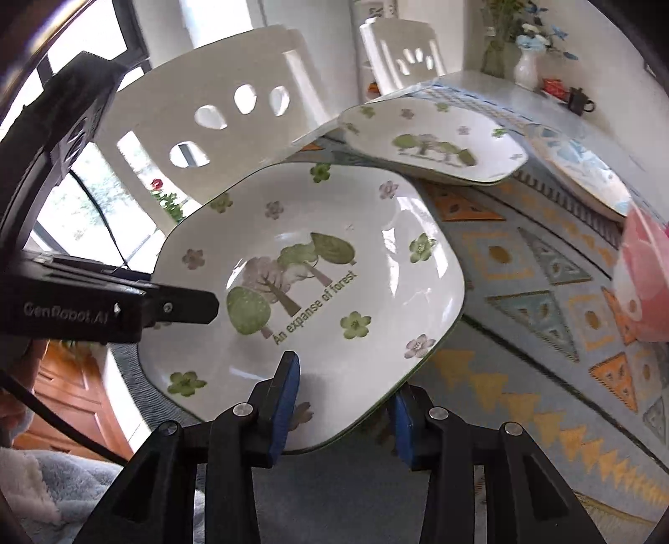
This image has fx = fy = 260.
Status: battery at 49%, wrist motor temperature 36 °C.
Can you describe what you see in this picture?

A black gripper with blue-tipped fingers is at a white plate decorated with trees and flowers, on a table with a patterned cloth, with more dishes and white chairs beyond.

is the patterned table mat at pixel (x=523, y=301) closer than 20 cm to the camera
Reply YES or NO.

YES

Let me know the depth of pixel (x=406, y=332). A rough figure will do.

12 cm.

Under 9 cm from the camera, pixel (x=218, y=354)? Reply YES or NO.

NO

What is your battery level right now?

My battery is at 49%.

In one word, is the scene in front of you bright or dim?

Bright

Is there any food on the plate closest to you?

No, the closest plate is empty.

